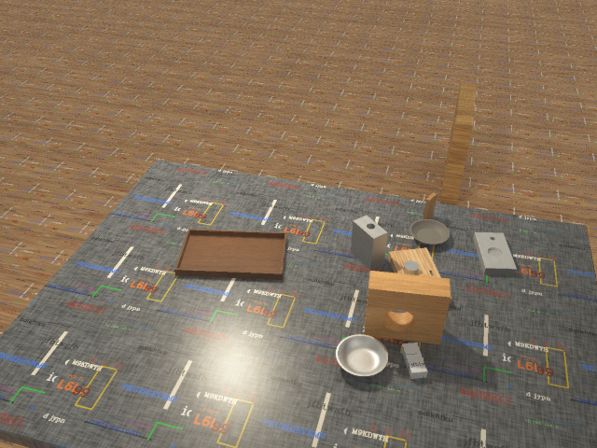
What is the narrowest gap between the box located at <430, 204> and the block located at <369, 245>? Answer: about 148 millimeters
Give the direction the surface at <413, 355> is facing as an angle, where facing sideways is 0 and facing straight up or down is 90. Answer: about 90 deg
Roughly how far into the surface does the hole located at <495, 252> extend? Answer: about 5 millimeters
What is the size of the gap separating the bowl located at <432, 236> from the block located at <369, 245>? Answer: about 85 millimeters
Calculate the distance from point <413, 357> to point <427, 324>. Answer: about 57 millimeters
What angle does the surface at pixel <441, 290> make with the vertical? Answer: about 90 deg
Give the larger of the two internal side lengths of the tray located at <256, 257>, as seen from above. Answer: about 189 millimeters
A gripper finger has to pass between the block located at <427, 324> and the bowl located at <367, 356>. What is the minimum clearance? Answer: about 14 millimeters
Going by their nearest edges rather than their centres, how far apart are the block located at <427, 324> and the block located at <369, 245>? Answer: about 115 millimeters
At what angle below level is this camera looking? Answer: about 38 deg
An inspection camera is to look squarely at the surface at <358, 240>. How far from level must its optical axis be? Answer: about 0 deg
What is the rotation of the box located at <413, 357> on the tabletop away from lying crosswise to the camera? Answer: about 83 deg
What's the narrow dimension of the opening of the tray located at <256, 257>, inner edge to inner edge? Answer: about 111 millimeters
